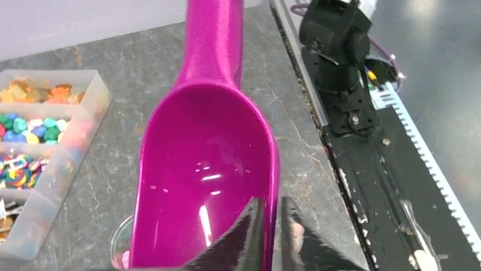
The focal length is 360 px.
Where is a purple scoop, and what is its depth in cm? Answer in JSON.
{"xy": [208, 155], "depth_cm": 17.3}
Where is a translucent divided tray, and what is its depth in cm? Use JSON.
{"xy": [40, 198], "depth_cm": 45.2}
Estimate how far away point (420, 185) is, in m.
0.458
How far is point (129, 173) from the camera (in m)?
0.512
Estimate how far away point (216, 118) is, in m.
0.161
